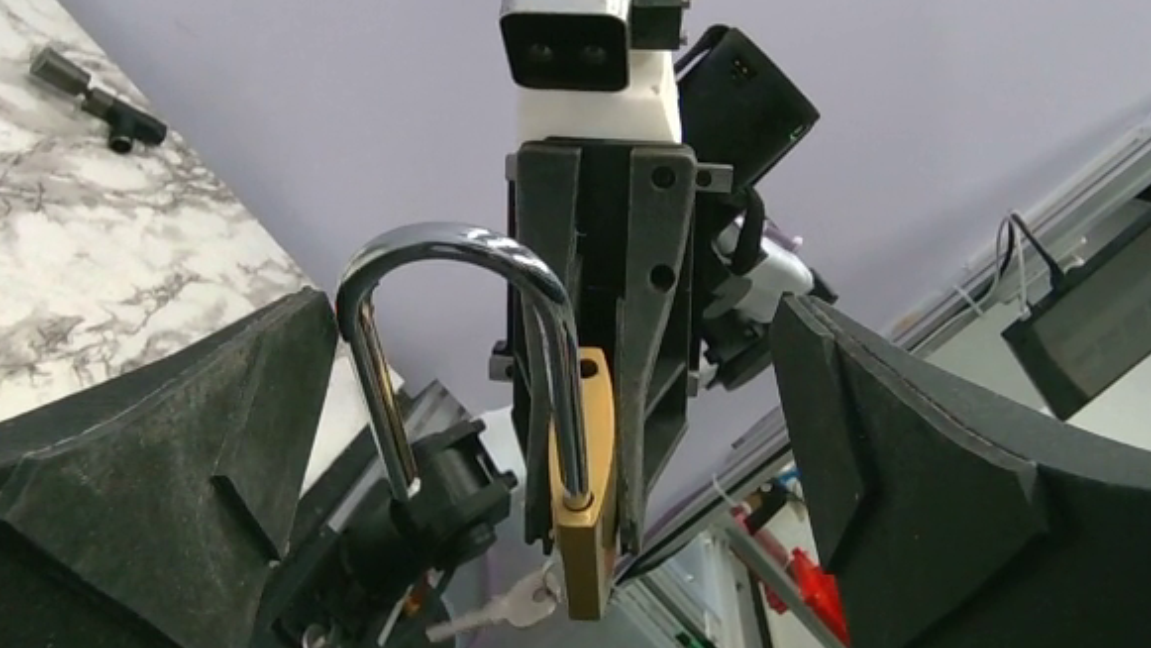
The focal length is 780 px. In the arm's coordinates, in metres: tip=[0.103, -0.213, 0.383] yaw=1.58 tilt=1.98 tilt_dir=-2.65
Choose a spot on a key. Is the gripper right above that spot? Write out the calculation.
Key: at (529, 601)
Going straight down, the gripper lands at: (551, 314)
Offset right in the image ≈ 0.066 m, ignoring height (the point only appears left of the landing spot because of the viewpoint)
Offset up in the image ≈ 0.039 m, ignoring height (the point only appears below the landing spot because of the viewpoint)
Image right, in the arm's axes = (cos(yaw), sin(yaw)) = (cos(1.58), sin(1.58)) = (-0.009, 1.000)
Image up, in the arm's axes = (-sin(yaw), cos(yaw)) = (-1.000, -0.009)
Move = offset right · image right + offset up · image up = 0.066 · (-0.009, 1.000) + 0.039 · (-1.000, -0.009) = (-0.040, 0.066) m
Target = tip + move = (0.103, -0.213) + (-0.040, 0.066) = (0.063, -0.147) m
Distance to move = √((-0.040)² + 0.066²) = 0.077 m
Lined up (within 0.02 m)? 0.077 ≥ 0.02, so no
